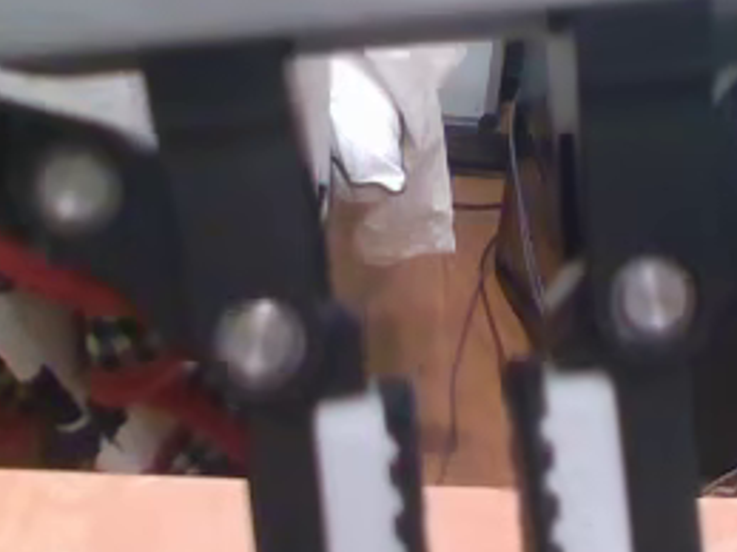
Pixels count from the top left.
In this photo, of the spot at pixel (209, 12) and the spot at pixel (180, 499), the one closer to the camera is the spot at pixel (209, 12).
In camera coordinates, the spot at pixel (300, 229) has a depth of 12.9 cm.
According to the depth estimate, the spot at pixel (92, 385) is 121.1 cm from the camera.
